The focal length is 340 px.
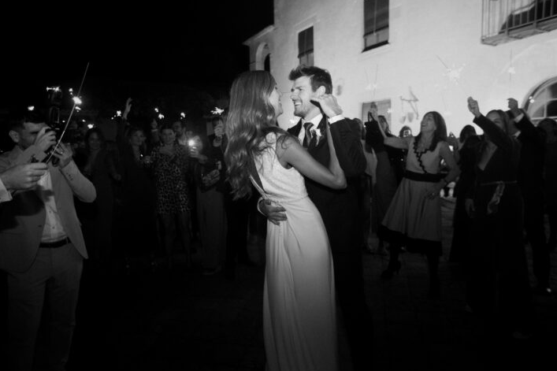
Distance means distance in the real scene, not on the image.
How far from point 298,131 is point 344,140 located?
4.01ft

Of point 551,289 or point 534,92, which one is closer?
point 551,289

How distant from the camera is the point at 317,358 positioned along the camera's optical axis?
6.85 ft

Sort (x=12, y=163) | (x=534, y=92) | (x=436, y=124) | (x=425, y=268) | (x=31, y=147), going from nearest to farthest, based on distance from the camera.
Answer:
(x=31, y=147), (x=12, y=163), (x=436, y=124), (x=425, y=268), (x=534, y=92)

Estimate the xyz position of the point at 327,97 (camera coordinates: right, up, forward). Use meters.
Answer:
(0.33, 0.60, 2.31)

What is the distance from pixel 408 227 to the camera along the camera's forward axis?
4.13m

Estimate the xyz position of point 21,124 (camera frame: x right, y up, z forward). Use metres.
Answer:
(-1.70, 0.41, 2.28)

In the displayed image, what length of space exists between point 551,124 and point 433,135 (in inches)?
146

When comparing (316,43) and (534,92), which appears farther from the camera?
(316,43)

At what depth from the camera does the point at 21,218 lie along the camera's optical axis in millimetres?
2229

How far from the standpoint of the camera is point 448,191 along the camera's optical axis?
11.5 m

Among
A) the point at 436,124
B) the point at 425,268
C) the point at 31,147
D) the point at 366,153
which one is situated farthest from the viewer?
the point at 366,153

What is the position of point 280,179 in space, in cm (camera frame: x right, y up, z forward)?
(1, 4, 212)

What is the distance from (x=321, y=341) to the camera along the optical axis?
210 centimetres

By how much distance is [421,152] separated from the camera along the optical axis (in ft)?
13.5

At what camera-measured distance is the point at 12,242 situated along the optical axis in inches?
86.4

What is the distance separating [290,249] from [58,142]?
4.87 feet

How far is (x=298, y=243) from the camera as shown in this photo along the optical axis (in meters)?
2.10

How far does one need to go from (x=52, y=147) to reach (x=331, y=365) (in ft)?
7.18

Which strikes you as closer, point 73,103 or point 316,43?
point 73,103

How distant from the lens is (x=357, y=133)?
2464 millimetres

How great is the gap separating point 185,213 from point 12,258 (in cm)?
286

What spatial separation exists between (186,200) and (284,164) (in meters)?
3.23
